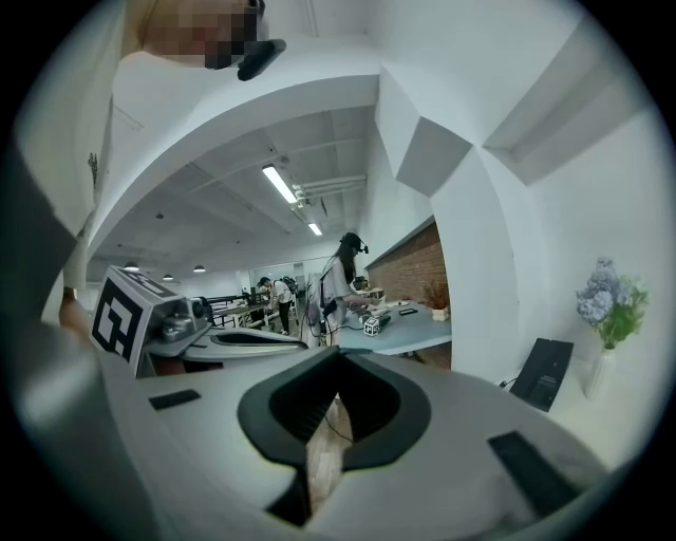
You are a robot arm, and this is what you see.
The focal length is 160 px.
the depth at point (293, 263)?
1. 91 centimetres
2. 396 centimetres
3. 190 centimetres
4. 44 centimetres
2
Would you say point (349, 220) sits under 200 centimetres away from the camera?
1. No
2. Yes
1
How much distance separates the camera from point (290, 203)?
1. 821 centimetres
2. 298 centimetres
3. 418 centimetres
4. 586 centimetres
2
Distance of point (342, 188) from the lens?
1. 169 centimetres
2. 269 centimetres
2
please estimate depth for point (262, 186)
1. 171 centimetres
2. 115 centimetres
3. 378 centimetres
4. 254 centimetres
4
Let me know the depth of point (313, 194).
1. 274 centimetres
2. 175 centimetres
1
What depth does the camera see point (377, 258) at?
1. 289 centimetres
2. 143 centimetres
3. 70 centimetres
1
